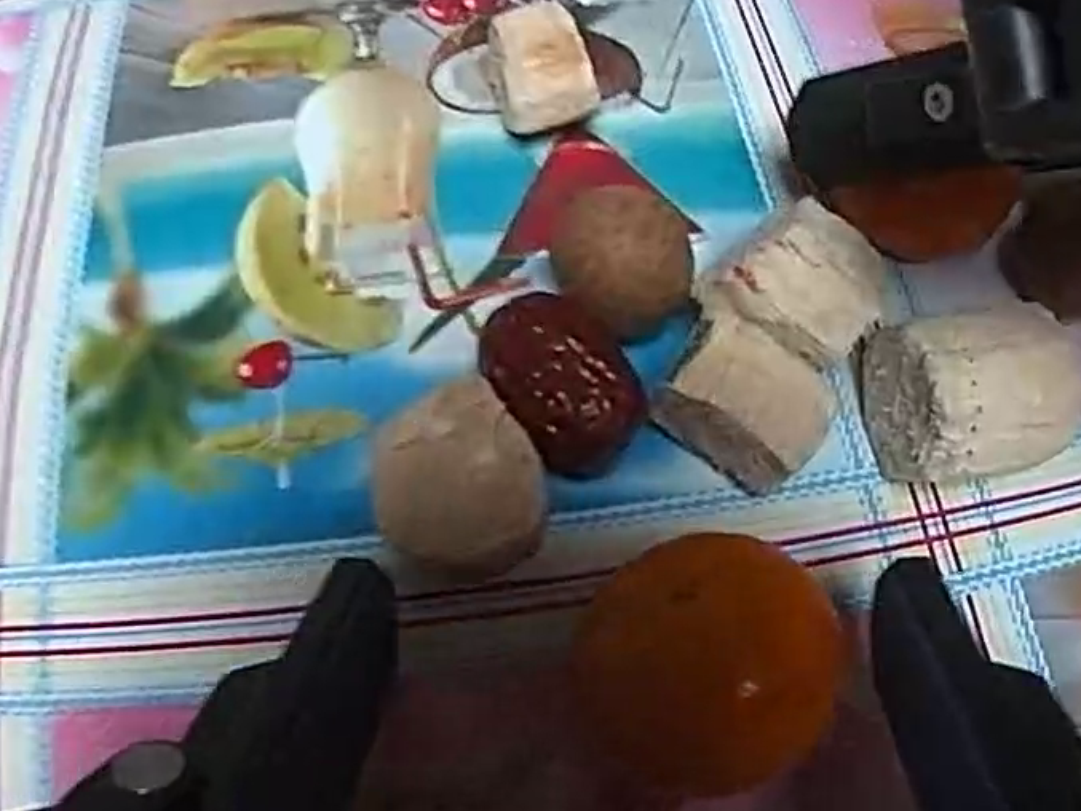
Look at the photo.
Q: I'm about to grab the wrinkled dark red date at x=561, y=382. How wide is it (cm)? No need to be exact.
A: Something like 2cm.
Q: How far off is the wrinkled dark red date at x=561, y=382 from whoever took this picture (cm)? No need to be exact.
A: That's 13cm.
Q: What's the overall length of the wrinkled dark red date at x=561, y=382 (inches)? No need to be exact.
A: Somewhere around 1in.
